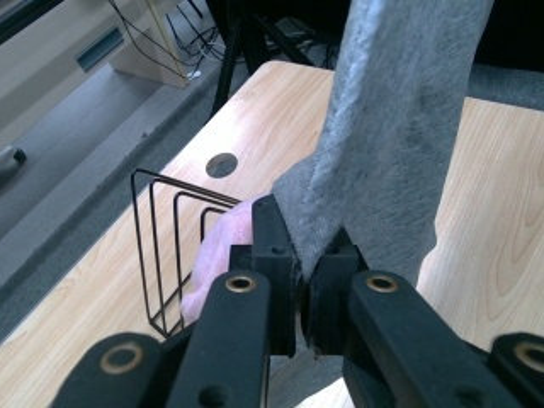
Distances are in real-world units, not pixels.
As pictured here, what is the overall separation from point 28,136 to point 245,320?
6.946 feet

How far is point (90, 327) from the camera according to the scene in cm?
43.6

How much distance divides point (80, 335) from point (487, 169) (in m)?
0.528

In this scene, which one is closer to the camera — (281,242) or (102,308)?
(281,242)

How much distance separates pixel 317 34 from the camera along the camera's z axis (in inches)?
62.77

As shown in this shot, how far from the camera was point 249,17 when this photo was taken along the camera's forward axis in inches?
56.00

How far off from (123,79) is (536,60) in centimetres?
175.3

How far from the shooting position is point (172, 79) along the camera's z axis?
171.4 cm

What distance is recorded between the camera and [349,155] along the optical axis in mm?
89

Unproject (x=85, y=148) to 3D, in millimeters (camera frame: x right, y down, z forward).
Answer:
(-838, -248, 1610)

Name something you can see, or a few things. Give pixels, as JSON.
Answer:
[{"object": "grey cloth", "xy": [391, 145]}, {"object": "black wire rack", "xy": [164, 247]}]

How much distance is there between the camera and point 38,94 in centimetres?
122.3

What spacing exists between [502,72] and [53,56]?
61.19 inches

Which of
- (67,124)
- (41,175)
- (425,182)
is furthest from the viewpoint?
(67,124)

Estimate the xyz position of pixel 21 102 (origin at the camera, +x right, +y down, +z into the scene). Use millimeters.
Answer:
(-844, -340, 1187)

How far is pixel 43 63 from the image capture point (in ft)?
3.940

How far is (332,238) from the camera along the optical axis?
0.090 m

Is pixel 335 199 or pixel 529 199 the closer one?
pixel 335 199
